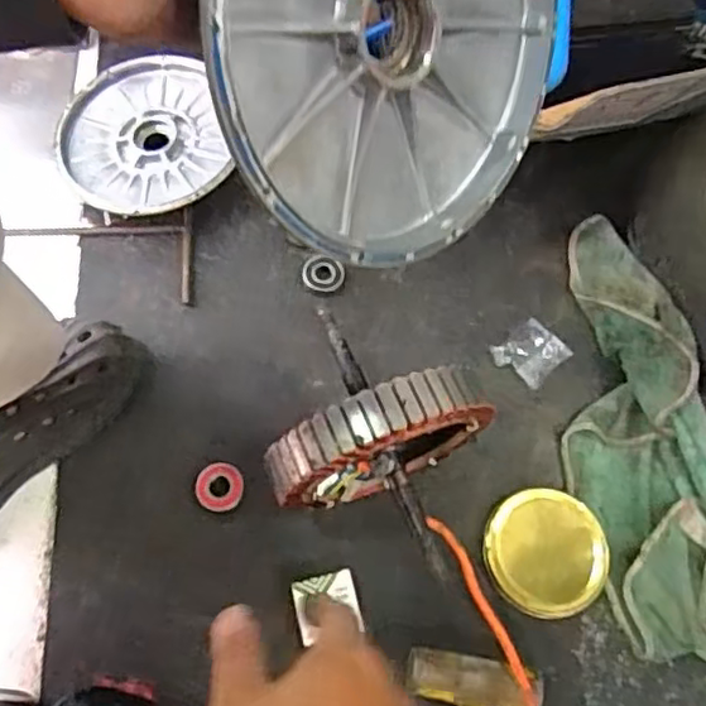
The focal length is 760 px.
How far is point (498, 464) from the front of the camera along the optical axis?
0.791 metres

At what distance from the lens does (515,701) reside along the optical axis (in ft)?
2.179

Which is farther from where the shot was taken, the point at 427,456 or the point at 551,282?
the point at 551,282

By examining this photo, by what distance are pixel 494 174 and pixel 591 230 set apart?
0.513 meters

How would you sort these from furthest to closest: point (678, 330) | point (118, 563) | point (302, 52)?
point (678, 330), point (118, 563), point (302, 52)

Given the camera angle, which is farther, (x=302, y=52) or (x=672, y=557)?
(x=672, y=557)

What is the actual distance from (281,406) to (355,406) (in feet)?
0.674

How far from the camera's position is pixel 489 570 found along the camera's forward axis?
746 mm

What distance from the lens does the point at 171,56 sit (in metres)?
0.878

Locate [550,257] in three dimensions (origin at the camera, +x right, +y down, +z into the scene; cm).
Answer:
(22.9, -11.2, 88.3)

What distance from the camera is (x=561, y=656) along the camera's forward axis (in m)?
0.729

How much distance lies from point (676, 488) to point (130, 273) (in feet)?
2.039

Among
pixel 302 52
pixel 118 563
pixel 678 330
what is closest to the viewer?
pixel 302 52

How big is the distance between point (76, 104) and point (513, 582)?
28.24 inches

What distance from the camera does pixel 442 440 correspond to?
2.377 ft

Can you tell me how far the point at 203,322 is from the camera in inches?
32.71

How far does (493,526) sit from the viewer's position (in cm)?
75.1

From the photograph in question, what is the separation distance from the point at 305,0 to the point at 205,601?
55.9 cm

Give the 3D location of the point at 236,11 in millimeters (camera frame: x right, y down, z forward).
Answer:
(-47, -139, 299)

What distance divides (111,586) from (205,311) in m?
0.296

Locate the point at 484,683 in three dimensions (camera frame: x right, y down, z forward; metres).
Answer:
(0.112, 0.282, 0.675)

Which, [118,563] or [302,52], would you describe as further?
[118,563]

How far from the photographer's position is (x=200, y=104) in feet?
2.917
